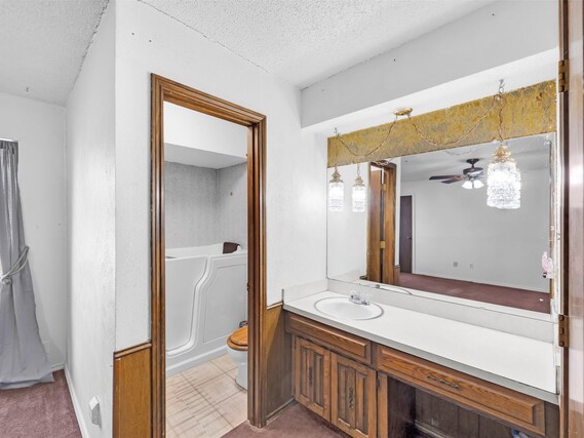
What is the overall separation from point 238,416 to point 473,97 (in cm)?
255

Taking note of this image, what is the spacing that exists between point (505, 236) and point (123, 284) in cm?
202

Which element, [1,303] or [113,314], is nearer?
[113,314]

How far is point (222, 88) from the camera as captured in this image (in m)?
1.62

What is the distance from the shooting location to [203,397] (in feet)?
7.04

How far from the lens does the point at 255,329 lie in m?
1.86

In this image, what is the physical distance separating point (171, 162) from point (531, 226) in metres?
3.54

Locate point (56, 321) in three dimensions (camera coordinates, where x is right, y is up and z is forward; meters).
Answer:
(-2.17, -0.95, 2.47)

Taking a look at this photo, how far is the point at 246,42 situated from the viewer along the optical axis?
158cm

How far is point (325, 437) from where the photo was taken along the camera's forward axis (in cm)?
175

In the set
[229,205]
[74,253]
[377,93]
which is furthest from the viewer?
[229,205]

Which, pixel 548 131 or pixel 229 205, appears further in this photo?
pixel 229 205

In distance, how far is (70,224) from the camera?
2295mm

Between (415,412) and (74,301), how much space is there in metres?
2.56

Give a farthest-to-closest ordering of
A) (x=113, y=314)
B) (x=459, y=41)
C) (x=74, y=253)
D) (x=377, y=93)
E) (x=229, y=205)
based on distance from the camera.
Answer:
1. (x=229, y=205)
2. (x=74, y=253)
3. (x=377, y=93)
4. (x=459, y=41)
5. (x=113, y=314)

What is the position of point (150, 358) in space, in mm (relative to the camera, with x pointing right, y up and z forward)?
(-672, -660, 1284)

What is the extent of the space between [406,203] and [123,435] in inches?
82.1

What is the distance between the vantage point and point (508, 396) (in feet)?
3.83

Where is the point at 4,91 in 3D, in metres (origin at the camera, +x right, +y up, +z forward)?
(-2.36, 1.04, 2.18)

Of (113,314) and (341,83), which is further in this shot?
(341,83)

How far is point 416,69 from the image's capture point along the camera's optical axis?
157cm

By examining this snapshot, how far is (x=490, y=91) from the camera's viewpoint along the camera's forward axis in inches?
62.3

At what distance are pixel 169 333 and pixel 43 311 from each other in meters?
1.14
